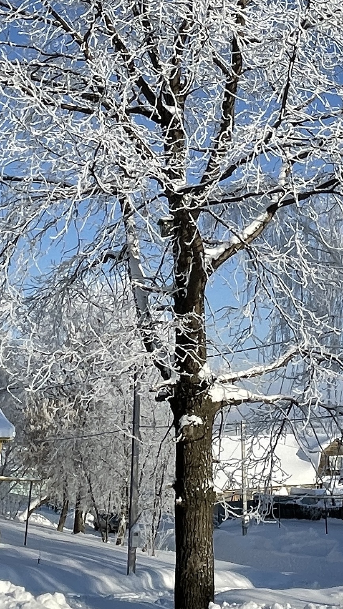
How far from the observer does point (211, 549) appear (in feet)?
25.6

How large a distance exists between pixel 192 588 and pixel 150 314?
7.26ft

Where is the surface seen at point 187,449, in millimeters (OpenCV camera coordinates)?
(140, 1179, 7570)

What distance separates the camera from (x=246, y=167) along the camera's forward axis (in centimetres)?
690

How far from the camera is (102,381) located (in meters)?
7.51

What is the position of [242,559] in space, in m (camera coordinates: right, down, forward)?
(2.93, 10.19, 37.74)

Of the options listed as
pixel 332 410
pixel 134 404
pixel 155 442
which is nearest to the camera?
pixel 332 410

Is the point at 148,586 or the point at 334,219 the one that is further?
the point at 148,586

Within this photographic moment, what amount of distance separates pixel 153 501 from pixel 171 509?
7.75ft

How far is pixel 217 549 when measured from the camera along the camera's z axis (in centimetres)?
4116

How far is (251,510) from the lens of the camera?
32.1 ft

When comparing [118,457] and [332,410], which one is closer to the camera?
[332,410]

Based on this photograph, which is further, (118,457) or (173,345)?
(118,457)

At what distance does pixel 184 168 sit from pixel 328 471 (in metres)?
6.15

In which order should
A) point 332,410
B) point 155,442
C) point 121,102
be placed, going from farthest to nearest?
point 155,442 > point 332,410 > point 121,102

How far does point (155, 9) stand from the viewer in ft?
22.6

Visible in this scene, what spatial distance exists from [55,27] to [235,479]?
5.86 meters

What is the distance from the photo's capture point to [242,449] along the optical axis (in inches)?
417

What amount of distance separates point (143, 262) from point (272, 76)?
2.10 metres

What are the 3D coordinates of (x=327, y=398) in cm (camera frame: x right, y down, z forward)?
(140, 82, 803)

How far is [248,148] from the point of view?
6.28m

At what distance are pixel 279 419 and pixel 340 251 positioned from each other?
5.75 ft

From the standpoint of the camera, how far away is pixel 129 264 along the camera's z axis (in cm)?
793
